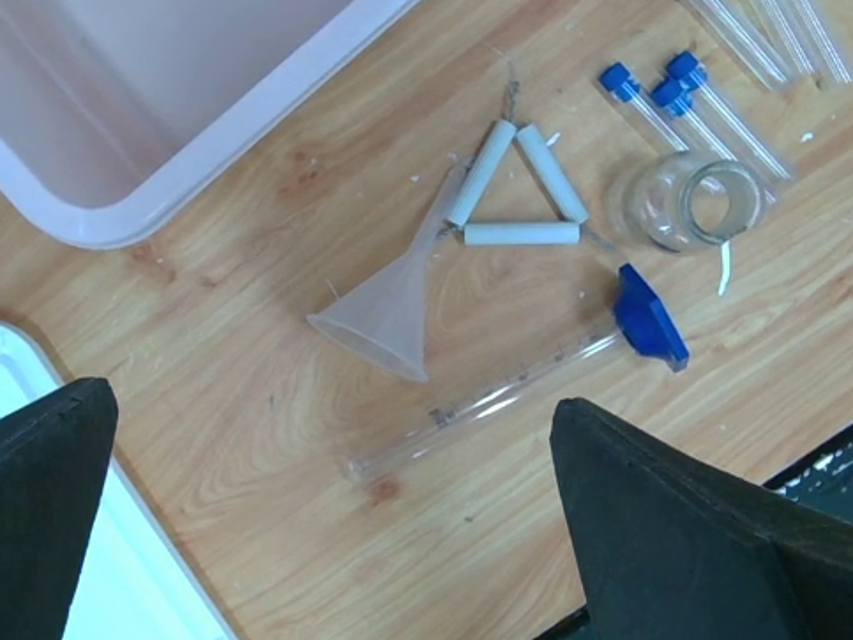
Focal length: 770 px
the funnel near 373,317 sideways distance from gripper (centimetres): right: 1.6
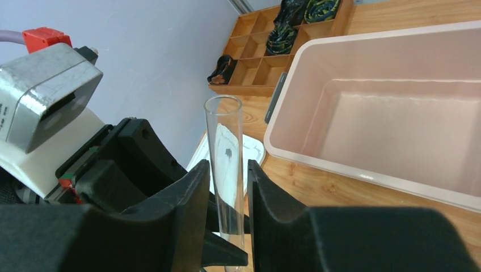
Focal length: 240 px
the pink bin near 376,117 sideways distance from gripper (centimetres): right: 25.8
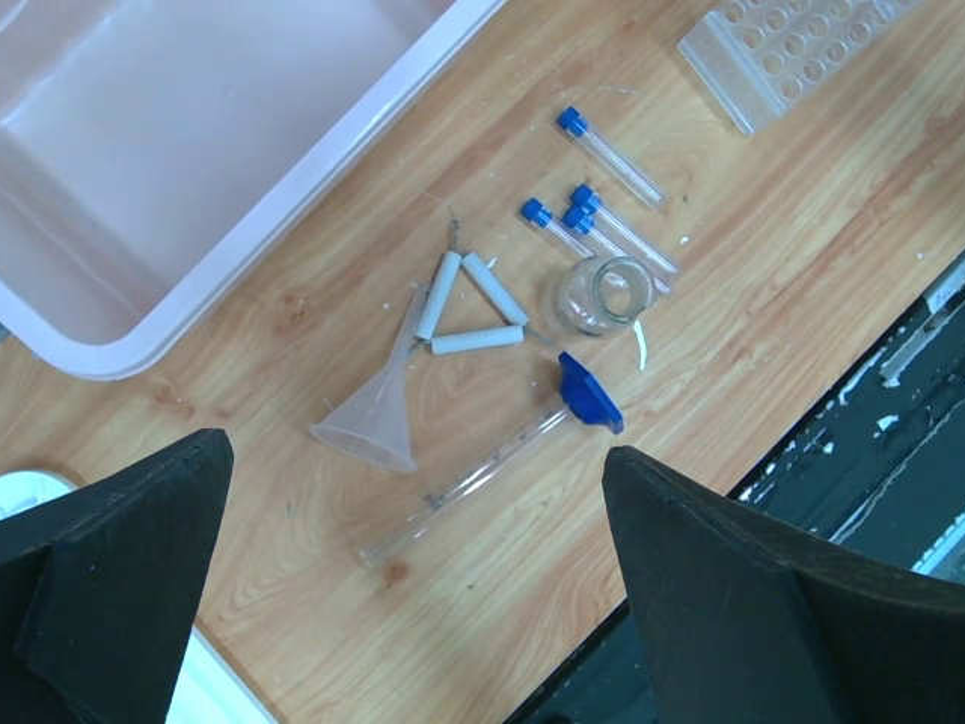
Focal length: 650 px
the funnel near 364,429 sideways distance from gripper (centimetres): left: 3.0
